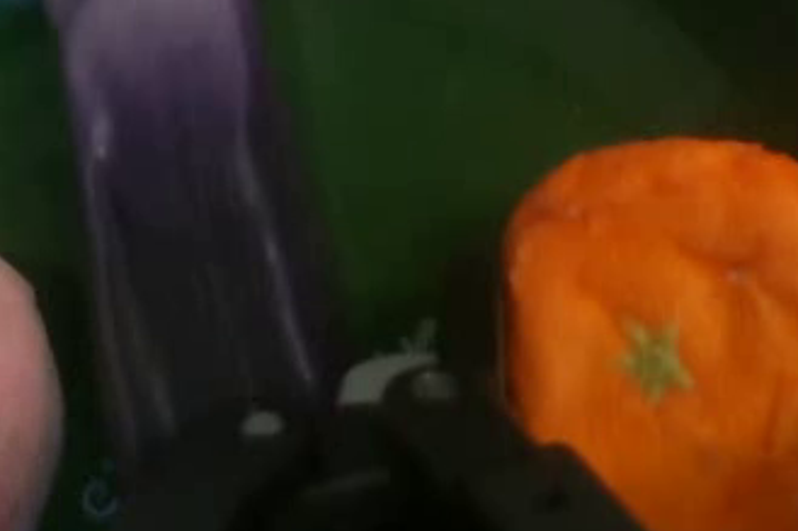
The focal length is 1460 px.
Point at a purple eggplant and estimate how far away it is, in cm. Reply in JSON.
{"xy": [168, 95], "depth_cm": 21.2}
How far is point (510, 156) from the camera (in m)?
0.23
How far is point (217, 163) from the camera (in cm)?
21.3
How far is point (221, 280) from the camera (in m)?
0.21
